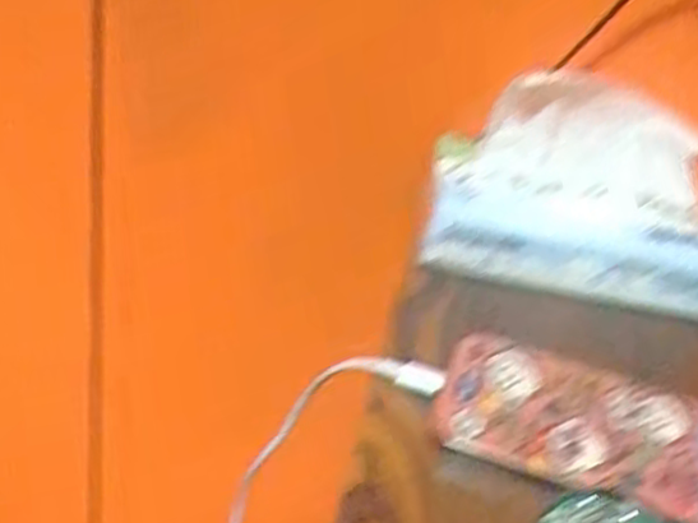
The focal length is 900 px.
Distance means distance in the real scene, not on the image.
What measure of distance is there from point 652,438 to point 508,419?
5.8 cm

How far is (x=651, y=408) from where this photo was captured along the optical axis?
14.72 inches

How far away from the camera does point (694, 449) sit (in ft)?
1.177

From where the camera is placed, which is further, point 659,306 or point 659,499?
point 659,306

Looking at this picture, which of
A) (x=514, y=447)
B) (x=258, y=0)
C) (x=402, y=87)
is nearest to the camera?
(x=258, y=0)

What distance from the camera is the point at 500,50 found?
427 millimetres

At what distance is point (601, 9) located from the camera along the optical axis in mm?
425

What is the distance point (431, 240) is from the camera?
43.4 centimetres

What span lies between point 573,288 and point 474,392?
4.19 inches

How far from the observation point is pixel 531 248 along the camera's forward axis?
0.431 meters

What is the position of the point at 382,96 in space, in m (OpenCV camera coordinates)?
(0.016, -0.078, 0.426)

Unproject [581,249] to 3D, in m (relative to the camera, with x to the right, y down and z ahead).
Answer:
(0.109, -0.006, 0.426)

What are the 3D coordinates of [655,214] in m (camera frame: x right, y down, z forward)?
(0.148, -0.022, 0.439)

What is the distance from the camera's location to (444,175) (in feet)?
1.471

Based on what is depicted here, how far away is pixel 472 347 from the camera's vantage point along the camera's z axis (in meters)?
0.385

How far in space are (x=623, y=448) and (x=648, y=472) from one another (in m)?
0.013

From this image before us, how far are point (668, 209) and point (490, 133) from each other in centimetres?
9.4

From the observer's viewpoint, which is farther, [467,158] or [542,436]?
[467,158]

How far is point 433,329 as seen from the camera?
1.419ft

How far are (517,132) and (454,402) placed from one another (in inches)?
6.05

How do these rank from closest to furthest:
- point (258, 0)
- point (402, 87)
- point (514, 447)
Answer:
point (258, 0) → point (514, 447) → point (402, 87)

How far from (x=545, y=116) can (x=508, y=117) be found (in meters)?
0.020

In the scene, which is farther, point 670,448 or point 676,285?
point 676,285
